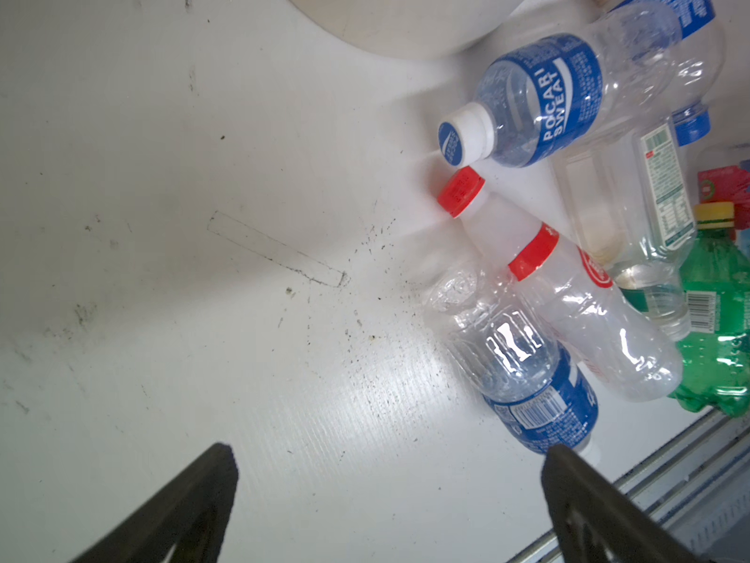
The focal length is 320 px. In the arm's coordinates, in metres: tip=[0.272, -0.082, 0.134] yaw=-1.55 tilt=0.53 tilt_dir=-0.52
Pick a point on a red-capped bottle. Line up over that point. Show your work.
Red-capped bottle: pixel (556, 279)
Going straight down, the gripper lands at: (337, 359)
Error right in the picture ~ 0.131 m
Error up in the picture ~ 0.049 m
Picture right, in the arm's axes = (cos(yaw), sin(yaw)) = (cos(-1.55), sin(-1.55)) = (0.021, -1.000)
Picture up, in the arm's axes = (-sin(yaw), cos(yaw)) = (1.000, 0.021)
Move = error right * picture right + error up * picture up = 0.131 * (0.021, -1.000) + 0.049 * (1.000, 0.021) = (0.052, -0.130) m
Target = tip + move = (0.272, -0.082) + (0.052, -0.130) = (0.324, -0.212) m
Distance to move = sqrt(0.052**2 + (-0.130)**2) = 0.140 m
Lined up to begin with (within 0.02 m)? 0.140 >= 0.02, so no
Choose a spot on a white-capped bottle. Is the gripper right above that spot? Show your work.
White-capped bottle: pixel (551, 98)
Going straight down, the gripper lands at: (337, 359)
Error right in the picture ~ 0.108 m
Error up in the picture ~ 0.142 m
Picture right, in the arm's axes = (cos(yaw), sin(yaw)) = (cos(-1.55), sin(-1.55)) = (0.021, -1.000)
Picture up, in the arm's axes = (-sin(yaw), cos(yaw)) = (1.000, 0.021)
Move = error right * picture right + error up * picture up = 0.108 * (0.021, -1.000) + 0.142 * (1.000, 0.021) = (0.144, -0.105) m
Target = tip + move = (0.272, -0.082) + (0.144, -0.105) = (0.416, -0.187) m
Distance to move = sqrt(0.144**2 + (-0.105)**2) = 0.178 m
Lined up (within 0.02 m)? 0.178 >= 0.02, so no
